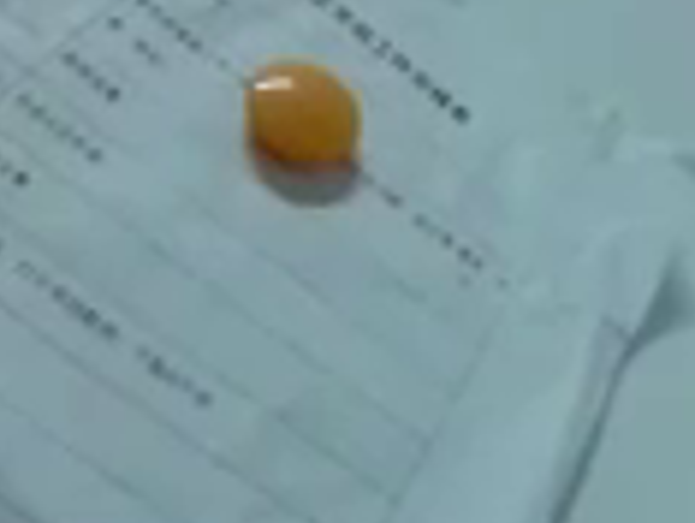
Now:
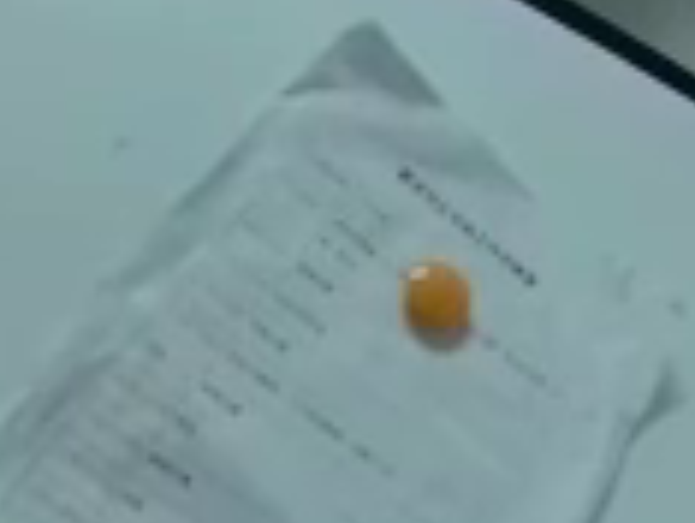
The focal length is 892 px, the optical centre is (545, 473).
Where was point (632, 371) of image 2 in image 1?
[623, 258]
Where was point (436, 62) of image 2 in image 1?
out of view
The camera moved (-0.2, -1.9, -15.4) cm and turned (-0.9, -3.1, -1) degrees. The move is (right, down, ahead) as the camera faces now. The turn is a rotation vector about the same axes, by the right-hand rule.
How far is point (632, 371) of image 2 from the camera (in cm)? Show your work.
Match in image 1: (623, 258)
Lens distortion: small
Without the rotation = (623, 258) rotated by (0.9, 3.1, 1) degrees = (676, 244)
Parallax in y = 244 - 371 = -127 px
Pixels from centre = 244 - 473 = -229 px
Depth = (focal length * move down - pixels from centre * move ahead) / parallax = (892 * (-1.9) - (-229) * (-15.4)) / (-127) = (-1694.8 - 3526.6) / (-127) = -5221.4 / (-127) = 41.1 cm
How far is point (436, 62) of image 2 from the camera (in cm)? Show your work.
Match in image 1: out of view, so can't triangulate
Depth by eye ≈ 40.1 cm
